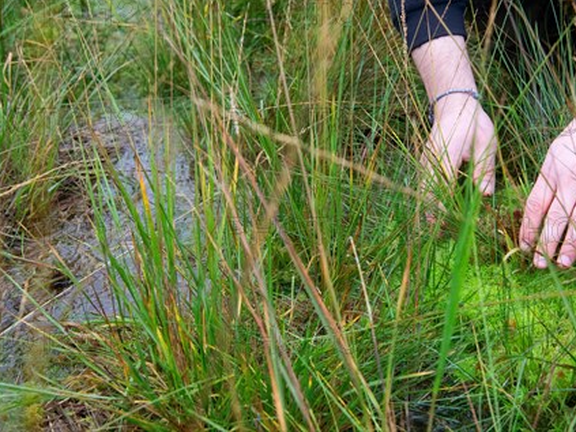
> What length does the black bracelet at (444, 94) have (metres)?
0.06
